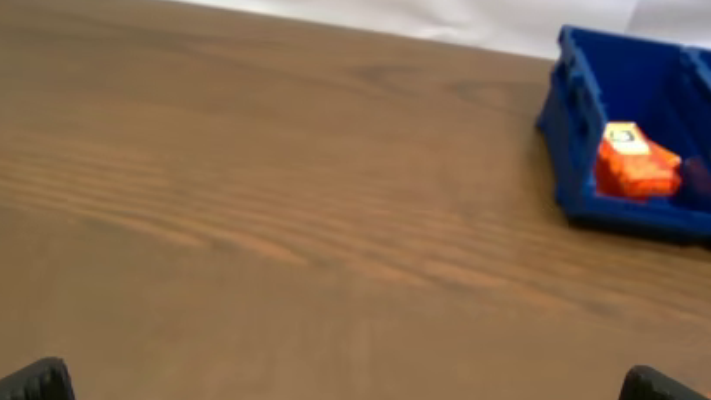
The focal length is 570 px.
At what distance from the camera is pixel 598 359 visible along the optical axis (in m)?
0.306

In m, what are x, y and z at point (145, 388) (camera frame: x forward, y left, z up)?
(0.258, 0.098, -0.087)

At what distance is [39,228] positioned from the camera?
1.071 feet

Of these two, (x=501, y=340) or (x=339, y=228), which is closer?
(x=501, y=340)

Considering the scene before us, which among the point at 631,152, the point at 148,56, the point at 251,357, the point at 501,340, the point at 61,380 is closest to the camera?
the point at 61,380

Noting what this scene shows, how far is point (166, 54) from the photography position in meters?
0.513

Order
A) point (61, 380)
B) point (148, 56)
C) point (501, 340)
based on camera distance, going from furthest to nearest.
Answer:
point (148, 56)
point (501, 340)
point (61, 380)

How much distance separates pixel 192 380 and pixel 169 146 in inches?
7.70

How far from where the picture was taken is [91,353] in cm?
26.8

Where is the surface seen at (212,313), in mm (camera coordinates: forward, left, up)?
(296, 76, -60)

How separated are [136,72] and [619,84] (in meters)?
0.412

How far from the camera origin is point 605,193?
0.392 metres

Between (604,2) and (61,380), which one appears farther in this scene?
(604,2)

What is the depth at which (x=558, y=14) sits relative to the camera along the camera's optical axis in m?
0.572

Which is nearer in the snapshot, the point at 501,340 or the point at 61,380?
the point at 61,380

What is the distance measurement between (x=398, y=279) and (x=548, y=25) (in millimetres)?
376

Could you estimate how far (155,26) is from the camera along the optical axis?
0.557 meters

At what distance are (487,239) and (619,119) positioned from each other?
0.209 m

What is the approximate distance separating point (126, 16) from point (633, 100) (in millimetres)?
490

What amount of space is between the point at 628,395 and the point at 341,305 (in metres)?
0.229

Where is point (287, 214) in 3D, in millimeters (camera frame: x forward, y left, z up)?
(365, 44, -9)

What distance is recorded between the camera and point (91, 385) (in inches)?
10.08

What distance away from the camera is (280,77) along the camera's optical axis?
1.661 feet
